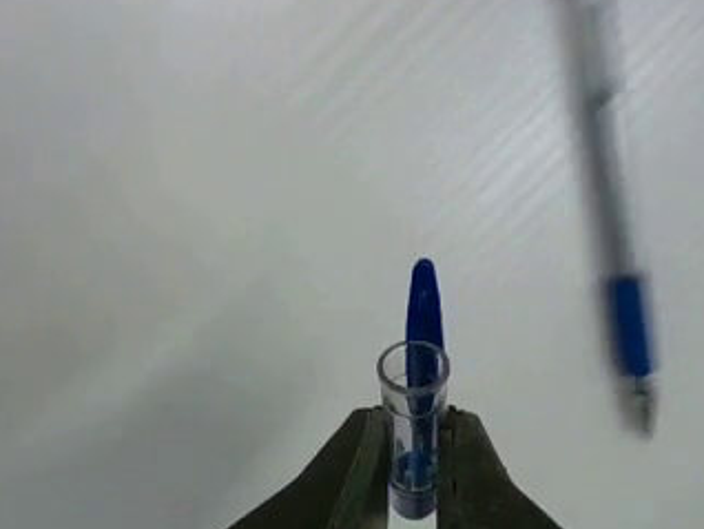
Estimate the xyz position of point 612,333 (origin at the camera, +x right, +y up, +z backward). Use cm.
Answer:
(7.0, -1.8, -22.7)

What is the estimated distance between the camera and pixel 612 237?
21.7 cm

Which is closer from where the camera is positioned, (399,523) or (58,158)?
(58,158)

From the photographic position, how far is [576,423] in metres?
0.233

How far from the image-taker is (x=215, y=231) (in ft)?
0.627

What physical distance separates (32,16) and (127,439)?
0.298ft

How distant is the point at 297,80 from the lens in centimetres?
18.5

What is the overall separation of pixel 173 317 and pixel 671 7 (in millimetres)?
136

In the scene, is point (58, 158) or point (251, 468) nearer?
point (58, 158)

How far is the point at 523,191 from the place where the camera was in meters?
0.207

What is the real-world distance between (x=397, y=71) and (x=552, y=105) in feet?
0.128

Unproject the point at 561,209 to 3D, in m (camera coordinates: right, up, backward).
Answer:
(0.052, 0.014, -0.211)

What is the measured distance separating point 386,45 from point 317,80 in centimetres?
1.7

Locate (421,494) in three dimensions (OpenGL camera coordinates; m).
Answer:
(0.012, -0.040, -0.148)

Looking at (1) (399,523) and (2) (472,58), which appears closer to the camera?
(2) (472,58)

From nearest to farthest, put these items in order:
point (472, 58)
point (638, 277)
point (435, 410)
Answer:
point (435, 410), point (472, 58), point (638, 277)

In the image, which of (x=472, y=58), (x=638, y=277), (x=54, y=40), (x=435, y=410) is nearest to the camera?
(x=435, y=410)

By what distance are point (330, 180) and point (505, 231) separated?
45 mm

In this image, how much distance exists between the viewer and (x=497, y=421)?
0.226 meters

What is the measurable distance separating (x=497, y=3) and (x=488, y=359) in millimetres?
86

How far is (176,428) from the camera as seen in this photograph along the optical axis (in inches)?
7.98

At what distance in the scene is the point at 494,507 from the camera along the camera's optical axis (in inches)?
3.73

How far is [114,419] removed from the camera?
198 mm
